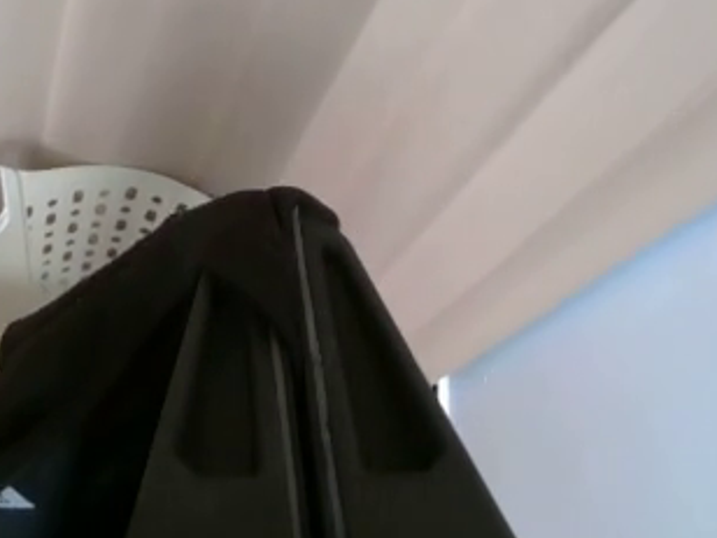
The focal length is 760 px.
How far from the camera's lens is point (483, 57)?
0.720 m

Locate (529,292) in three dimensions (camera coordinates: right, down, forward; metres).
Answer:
(0.212, 0.030, 1.021)

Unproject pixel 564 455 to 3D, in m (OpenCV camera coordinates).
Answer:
(0.242, 0.225, 0.969)

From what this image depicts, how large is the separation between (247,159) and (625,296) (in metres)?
0.466

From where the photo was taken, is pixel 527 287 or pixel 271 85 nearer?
pixel 271 85

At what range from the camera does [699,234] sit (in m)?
0.867

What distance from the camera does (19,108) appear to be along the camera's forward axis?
839 millimetres

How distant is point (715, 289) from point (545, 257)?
0.188 m

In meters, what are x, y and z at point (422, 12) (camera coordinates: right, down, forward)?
(0.053, -0.226, 0.687)

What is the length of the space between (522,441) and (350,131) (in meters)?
0.490

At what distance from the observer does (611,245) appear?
91.8 cm

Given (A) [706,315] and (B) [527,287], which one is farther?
(B) [527,287]

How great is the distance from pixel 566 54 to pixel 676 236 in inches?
11.45

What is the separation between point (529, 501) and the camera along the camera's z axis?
998 mm

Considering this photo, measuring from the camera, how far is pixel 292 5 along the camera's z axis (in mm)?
695

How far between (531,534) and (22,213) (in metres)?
0.737

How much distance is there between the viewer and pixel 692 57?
699mm

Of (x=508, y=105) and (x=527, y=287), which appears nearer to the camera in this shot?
(x=508, y=105)

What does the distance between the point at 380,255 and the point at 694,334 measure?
0.361 meters

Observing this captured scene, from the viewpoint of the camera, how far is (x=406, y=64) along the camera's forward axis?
0.738 meters

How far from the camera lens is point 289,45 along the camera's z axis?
73.5 cm
